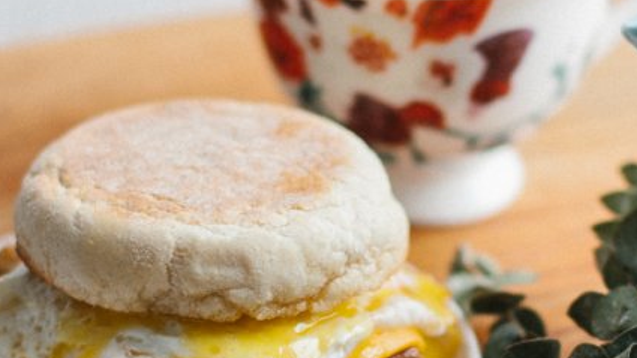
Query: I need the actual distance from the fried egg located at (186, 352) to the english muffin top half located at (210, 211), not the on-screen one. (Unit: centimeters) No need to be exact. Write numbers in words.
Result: three centimetres
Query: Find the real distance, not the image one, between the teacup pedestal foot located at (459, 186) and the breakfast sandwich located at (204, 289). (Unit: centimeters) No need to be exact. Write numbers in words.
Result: seventeen centimetres
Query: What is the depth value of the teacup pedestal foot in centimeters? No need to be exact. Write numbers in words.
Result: fifty-nine centimetres
